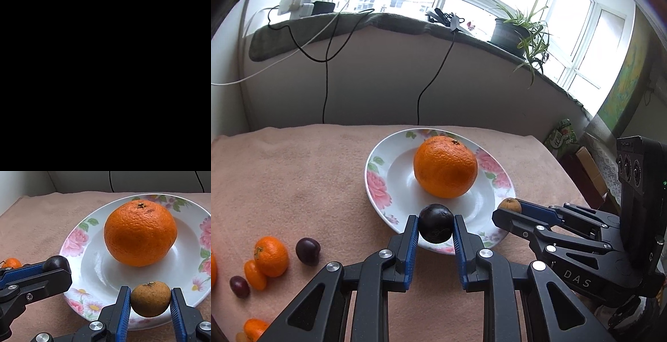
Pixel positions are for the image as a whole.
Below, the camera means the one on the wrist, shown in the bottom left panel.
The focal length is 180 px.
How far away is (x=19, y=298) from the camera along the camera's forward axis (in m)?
0.105

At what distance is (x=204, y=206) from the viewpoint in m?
0.222

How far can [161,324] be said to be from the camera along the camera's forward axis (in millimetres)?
118

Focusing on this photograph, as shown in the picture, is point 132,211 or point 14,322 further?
point 14,322

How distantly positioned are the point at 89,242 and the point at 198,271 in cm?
13.5

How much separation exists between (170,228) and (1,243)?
1.197 ft

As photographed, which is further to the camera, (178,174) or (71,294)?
(178,174)

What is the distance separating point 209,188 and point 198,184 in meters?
0.030

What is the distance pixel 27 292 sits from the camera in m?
0.113

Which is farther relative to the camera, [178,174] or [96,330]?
[178,174]

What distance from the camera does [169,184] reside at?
1.285 ft

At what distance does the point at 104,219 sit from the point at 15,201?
1.338 ft

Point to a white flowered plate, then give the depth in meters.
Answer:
(210, 256), 0.144 meters

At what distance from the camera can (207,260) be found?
144mm

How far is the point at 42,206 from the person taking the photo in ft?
1.279

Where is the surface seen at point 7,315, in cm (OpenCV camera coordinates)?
(-6.0, 3.4, 8.9)

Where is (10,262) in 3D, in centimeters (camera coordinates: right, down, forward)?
(-15.2, 1.1, 25.1)

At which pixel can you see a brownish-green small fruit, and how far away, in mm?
[150,299], 107 mm

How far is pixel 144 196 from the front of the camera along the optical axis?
22.9 centimetres

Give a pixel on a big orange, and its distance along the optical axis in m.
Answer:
(140, 233), 0.153 m
